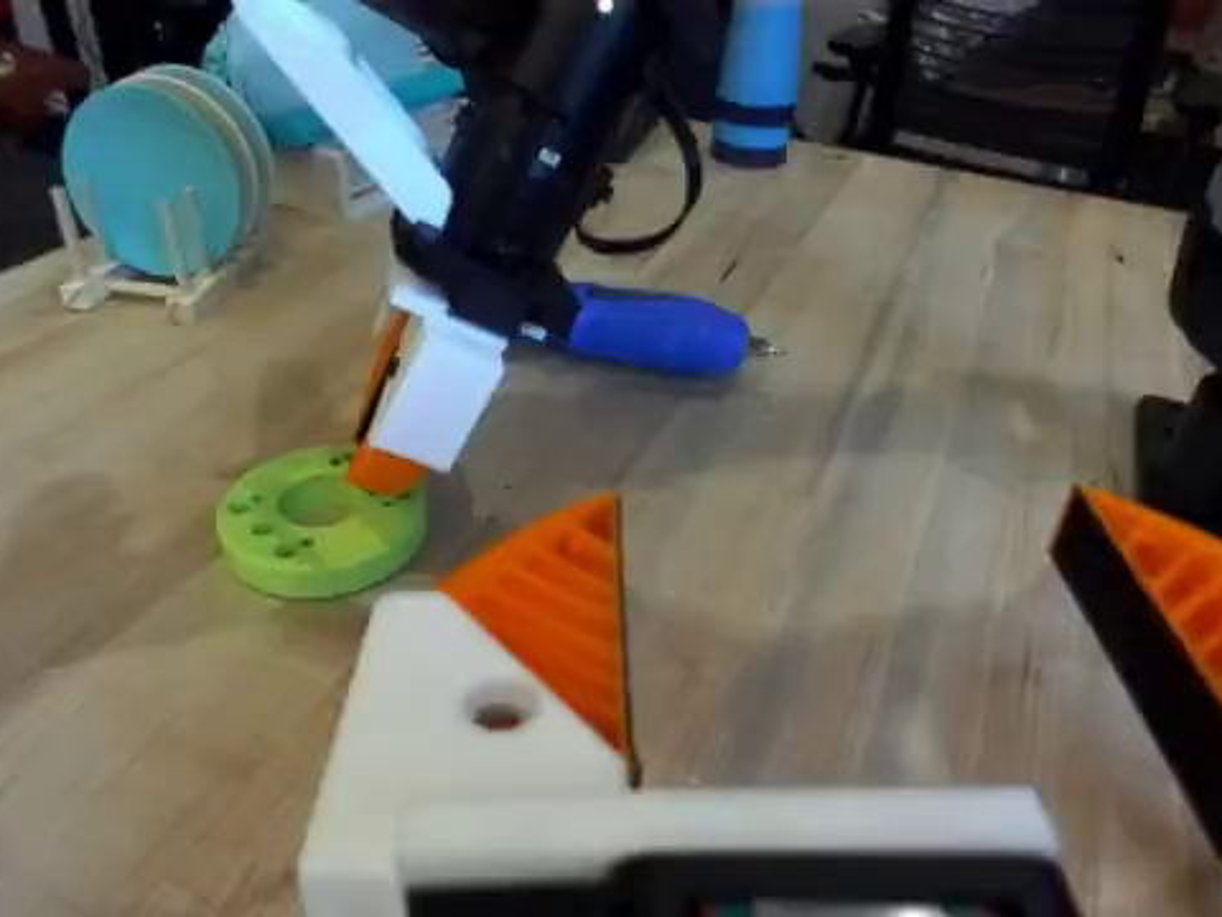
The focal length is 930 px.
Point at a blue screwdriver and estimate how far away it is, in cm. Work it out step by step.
Pixel: (665, 332)
Edges: (648, 368), (659, 293)
Span in pixels = sqrt((659 - 648)^2 + (368 - 293)^2) = 76 px
Real span ≈ 4.4 cm
Depth = focal length * real span / span in pixels = 930 * 4.4 / 76 = 53.8 cm
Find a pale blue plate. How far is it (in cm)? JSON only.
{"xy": [143, 149], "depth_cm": 57.1}
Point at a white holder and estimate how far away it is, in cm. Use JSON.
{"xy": [100, 278], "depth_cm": 59.0}
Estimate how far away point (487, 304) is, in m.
0.345
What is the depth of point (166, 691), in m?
0.350
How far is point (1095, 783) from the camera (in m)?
0.344
